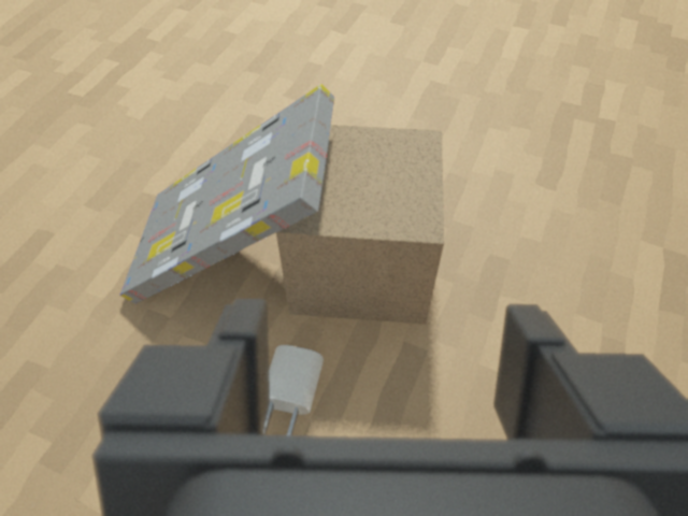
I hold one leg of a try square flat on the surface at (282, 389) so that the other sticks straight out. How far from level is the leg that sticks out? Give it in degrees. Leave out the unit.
90
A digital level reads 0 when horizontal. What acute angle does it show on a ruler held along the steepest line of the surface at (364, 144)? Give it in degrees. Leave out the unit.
0
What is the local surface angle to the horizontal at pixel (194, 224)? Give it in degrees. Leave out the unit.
40
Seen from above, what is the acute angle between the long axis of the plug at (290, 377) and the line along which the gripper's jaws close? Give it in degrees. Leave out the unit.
78
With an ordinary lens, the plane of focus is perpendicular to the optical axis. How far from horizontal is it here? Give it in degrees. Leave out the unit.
36
